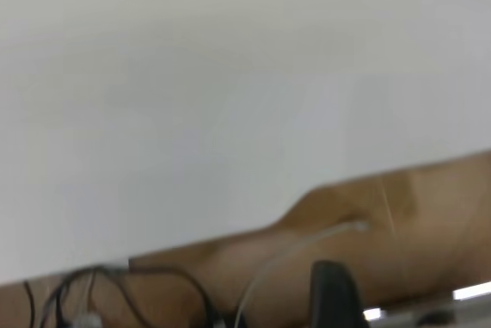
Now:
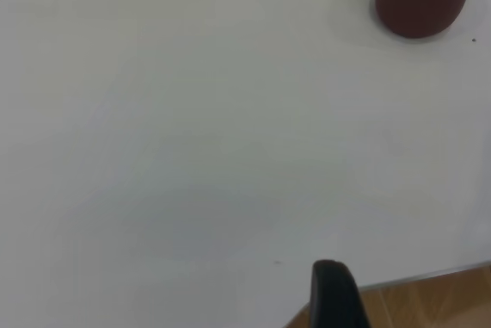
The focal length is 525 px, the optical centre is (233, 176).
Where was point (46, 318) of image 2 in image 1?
[29, 210]
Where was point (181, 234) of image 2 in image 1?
[167, 120]
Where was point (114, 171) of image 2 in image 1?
[89, 46]
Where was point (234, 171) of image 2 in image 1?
[225, 46]
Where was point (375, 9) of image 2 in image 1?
out of view
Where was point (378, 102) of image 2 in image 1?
out of view
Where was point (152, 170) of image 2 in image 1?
[132, 44]
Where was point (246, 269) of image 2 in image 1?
[239, 159]
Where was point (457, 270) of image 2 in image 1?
[462, 156]
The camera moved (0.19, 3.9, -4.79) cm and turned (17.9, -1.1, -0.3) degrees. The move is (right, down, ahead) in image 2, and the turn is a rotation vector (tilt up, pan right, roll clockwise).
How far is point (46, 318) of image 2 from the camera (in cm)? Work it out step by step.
Same point in image 1: (29, 210)
Lens distortion: small
Corrected for the turn = (29, 210) rotated by (-17.9, 1.1, 0.3) degrees = (26, 382)
Parallax in y = 382 - 318 = 64 px
Pixels from centre = 382 - 176 = 206 px
Depth = (focal length * move down - pixels from centre * move ahead) / parallax = (525 * 3.9 - 206 * (-4.79)) / 64 = (2047.5 - (-986.74)) / 64 = 3034.24 / 64 = 47.4 cm
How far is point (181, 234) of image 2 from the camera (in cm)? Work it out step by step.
Same point in image 1: (167, 120)
Lens distortion: small
Corrected for the turn = (167, 120) rotated by (-17.9, 1.1, 0.3) degrees = (176, 285)
Parallax in y = 285 - 234 = 51 px
Pixels from centre = 285 - 176 = 109 px
Depth = (focal length * move down - pixels from centre * move ahead) / parallax = (525 * 3.9 - 109 * (-4.79)) / 51 = (2047.5 - (-522.11)) / 51 = 2569.61 / 51 = 50.4 cm
